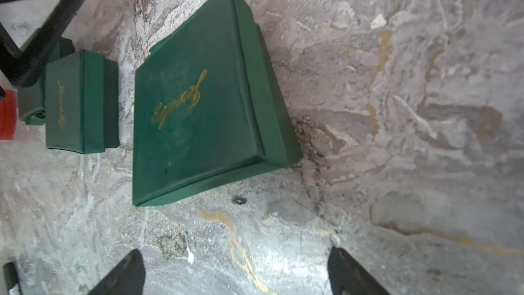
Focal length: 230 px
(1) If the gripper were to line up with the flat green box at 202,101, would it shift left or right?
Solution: left
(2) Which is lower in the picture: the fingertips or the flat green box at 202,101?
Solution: the fingertips
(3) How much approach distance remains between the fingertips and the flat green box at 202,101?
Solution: 4.2 cm
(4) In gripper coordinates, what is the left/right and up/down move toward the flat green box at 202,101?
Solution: 1.9 cm to the left, 5.2 cm up
